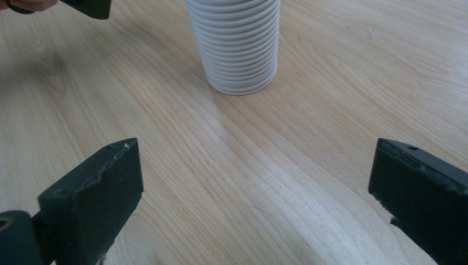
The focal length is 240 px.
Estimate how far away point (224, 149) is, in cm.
20.0
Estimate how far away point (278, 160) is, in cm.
18.9
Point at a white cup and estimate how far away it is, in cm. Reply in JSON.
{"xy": [234, 24], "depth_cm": 16.2}
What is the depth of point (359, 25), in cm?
26.0
